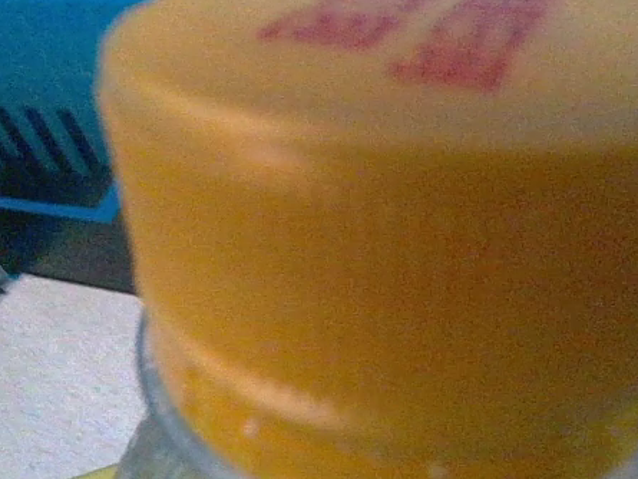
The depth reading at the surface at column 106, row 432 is 0.649 meters.
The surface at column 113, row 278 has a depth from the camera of 0.787 meters.
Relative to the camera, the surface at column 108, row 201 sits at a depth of 0.666 meters.
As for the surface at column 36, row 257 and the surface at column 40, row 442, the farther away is the surface at column 36, row 257.
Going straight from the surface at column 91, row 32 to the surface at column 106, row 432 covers 0.425 meters.
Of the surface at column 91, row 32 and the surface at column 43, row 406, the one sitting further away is the surface at column 43, row 406.
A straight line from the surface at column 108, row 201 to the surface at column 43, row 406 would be 0.260 meters long.
